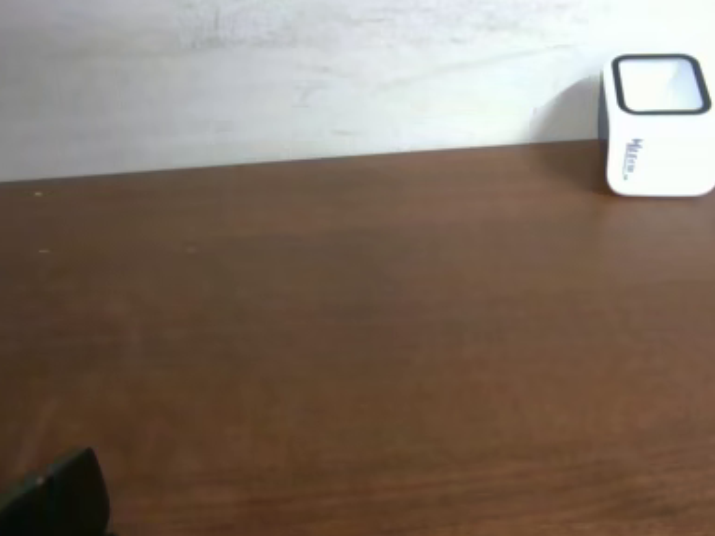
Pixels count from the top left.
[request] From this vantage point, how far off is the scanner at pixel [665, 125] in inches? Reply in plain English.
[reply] The camera is separated from the scanner at pixel [665, 125] by 18.0 inches.
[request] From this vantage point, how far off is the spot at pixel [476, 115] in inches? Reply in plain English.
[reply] The camera is separated from the spot at pixel [476, 115] by 23.4 inches.
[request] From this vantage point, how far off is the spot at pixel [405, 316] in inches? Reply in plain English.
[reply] The camera is separated from the spot at pixel [405, 316] by 15.4 inches.
